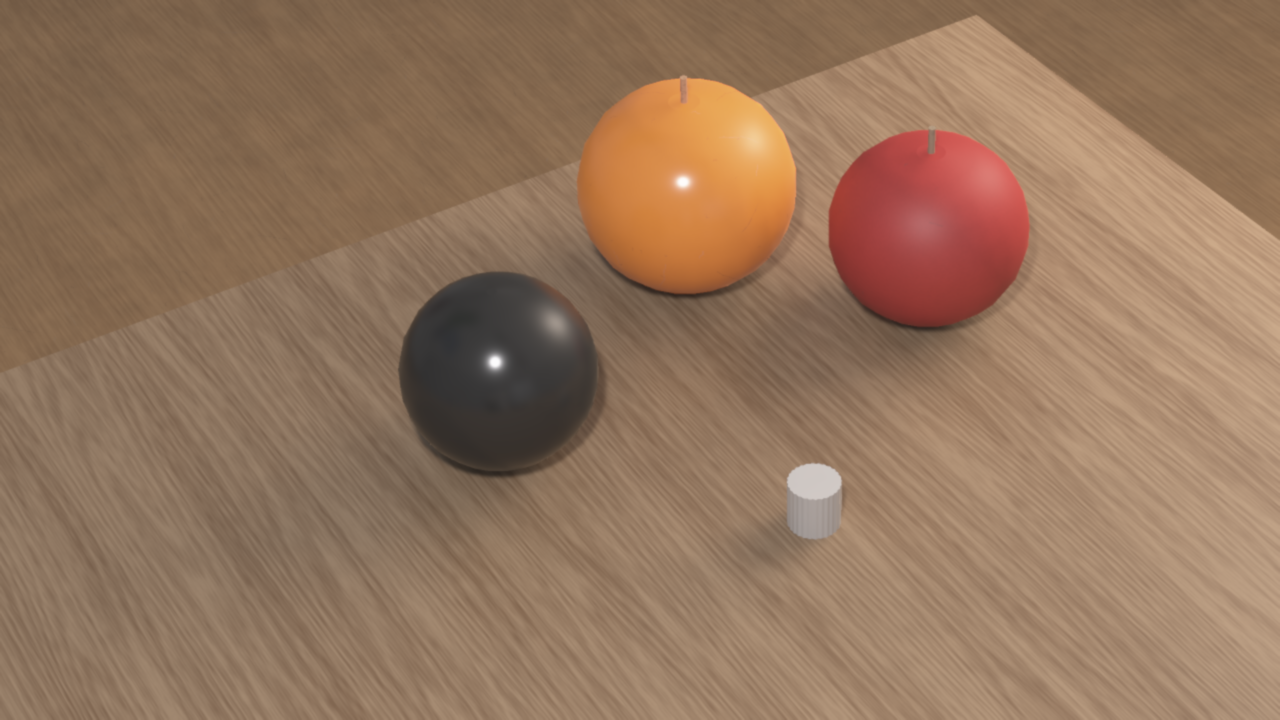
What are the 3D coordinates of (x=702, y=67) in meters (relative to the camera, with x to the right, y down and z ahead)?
(0.054, -0.251, 2.343)

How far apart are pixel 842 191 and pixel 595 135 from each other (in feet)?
0.297

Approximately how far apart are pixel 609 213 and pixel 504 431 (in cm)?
11.1

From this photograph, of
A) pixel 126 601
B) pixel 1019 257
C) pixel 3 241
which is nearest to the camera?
pixel 126 601

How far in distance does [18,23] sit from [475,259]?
60.17 inches

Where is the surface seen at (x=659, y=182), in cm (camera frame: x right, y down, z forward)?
(0.7, -6.2, 94.6)

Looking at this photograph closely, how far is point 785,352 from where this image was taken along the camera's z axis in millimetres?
966

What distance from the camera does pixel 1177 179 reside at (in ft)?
3.407

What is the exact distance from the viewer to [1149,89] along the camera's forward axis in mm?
2293

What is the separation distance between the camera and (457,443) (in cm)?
89.0

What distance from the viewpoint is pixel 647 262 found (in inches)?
37.82

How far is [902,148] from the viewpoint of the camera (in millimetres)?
949

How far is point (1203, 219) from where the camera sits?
101.8cm

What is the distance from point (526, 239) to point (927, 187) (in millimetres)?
168

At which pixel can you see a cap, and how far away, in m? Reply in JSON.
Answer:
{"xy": [814, 501], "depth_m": 0.880}

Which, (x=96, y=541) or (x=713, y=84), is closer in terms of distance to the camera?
(x=96, y=541)

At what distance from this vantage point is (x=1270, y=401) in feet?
3.071

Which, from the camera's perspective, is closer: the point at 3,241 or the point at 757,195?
the point at 757,195
